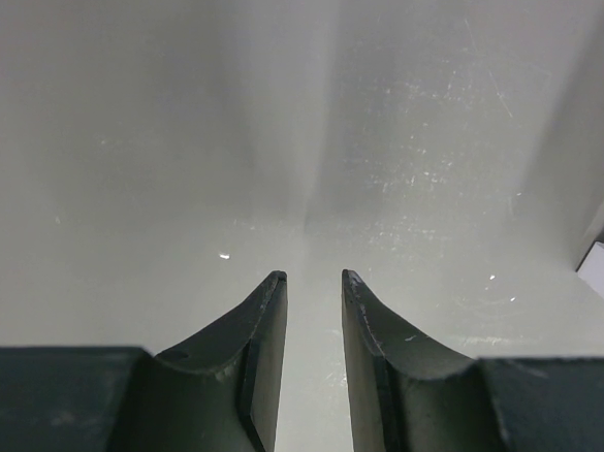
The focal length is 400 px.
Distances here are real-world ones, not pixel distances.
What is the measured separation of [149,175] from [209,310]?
7.1cm

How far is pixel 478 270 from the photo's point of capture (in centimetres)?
19.5

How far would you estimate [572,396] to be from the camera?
0.101 ft

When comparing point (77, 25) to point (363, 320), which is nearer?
point (363, 320)

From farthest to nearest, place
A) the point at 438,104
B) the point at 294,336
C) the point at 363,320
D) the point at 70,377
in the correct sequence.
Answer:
1. the point at 294,336
2. the point at 438,104
3. the point at 363,320
4. the point at 70,377

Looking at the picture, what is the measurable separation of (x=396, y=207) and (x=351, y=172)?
27mm

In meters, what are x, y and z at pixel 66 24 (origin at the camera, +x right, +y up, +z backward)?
(-0.076, 0.065, -0.131)

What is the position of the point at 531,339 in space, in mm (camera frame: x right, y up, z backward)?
(129, -64, -222)

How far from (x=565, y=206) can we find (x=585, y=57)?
2.56 inches

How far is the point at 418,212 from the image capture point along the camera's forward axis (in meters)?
0.176

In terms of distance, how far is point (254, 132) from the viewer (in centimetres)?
15.4

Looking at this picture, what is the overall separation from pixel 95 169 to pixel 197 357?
0.112 meters

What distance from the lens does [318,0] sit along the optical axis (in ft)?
0.437

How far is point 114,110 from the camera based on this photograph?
0.145m

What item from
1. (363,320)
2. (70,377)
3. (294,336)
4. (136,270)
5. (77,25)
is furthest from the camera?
(294,336)

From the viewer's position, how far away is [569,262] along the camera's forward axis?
0.197 metres

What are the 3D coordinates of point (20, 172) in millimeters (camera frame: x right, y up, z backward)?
(-107, 20, -154)

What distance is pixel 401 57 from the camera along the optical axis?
144 mm

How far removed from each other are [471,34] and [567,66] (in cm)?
4.2

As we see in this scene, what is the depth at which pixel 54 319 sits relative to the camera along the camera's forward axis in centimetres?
18.9

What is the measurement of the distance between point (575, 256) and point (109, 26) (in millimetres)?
223

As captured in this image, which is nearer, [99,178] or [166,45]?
[166,45]

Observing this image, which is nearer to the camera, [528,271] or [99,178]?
[99,178]
